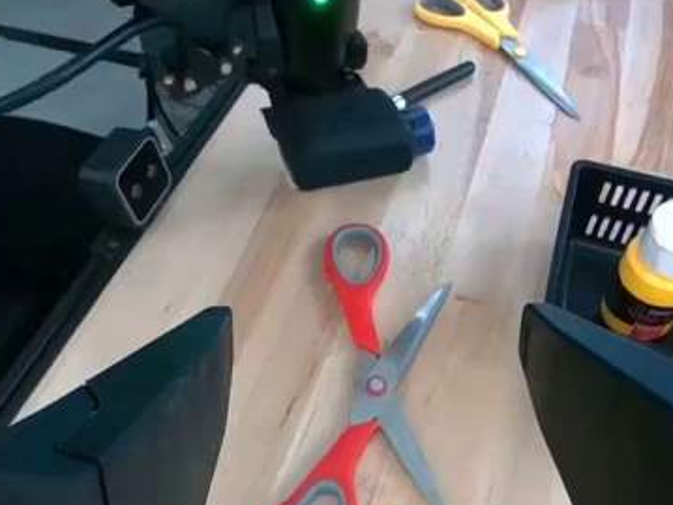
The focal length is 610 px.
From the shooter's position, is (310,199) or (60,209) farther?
(60,209)

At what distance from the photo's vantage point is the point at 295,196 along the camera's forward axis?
0.401 meters

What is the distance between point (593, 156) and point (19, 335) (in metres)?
0.553

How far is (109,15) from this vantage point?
2059 mm

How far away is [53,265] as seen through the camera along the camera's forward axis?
63.1cm

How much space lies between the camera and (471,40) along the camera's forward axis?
1.648 feet

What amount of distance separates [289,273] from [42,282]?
0.393 meters

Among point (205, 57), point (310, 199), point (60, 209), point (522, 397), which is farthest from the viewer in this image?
point (60, 209)

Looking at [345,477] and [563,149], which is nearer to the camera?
[345,477]

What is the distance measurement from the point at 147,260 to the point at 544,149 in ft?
0.903

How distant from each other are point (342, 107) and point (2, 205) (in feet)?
1.469

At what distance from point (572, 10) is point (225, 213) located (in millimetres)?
359

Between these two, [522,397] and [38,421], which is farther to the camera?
[522,397]

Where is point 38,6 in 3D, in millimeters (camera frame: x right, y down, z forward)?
(-1053, -868, 2116)

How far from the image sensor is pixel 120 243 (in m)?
0.374

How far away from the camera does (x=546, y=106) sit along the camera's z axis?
45.0cm

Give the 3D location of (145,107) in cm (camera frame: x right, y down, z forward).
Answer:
(-55.5, -42.0, 175.8)

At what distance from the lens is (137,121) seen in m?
1.725

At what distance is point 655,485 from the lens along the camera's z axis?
78 millimetres

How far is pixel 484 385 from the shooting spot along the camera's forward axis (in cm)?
32.0

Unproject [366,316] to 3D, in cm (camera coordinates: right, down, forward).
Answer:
(1.7, 3.5, 34.0)

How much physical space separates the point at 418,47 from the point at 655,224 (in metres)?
0.296

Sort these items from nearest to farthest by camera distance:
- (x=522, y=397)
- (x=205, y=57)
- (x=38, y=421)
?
(x=38, y=421) → (x=205, y=57) → (x=522, y=397)
